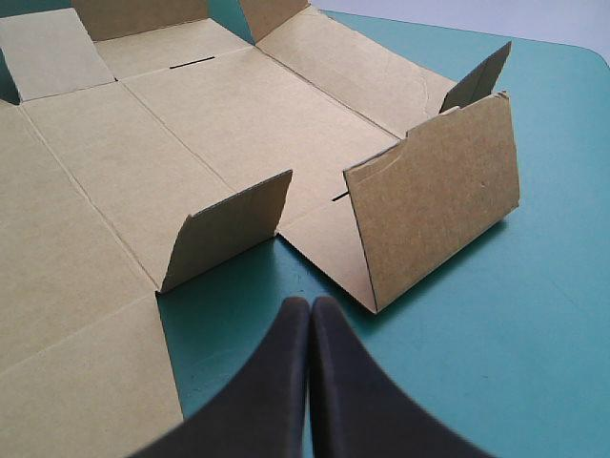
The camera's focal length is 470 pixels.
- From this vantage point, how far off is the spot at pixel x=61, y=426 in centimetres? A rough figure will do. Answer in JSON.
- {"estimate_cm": 25}
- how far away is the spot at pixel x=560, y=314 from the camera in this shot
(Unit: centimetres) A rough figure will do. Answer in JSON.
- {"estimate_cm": 33}
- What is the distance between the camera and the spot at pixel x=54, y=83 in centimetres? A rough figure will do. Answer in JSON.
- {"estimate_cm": 48}
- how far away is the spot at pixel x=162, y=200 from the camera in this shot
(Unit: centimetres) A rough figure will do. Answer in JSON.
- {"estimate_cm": 38}
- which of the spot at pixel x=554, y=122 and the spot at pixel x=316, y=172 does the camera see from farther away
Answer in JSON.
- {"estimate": "spot at pixel x=554, y=122"}
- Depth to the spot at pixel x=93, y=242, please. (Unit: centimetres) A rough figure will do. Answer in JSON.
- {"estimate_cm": 34}
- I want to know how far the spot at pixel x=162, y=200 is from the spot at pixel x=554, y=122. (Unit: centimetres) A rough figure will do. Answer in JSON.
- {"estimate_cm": 42}
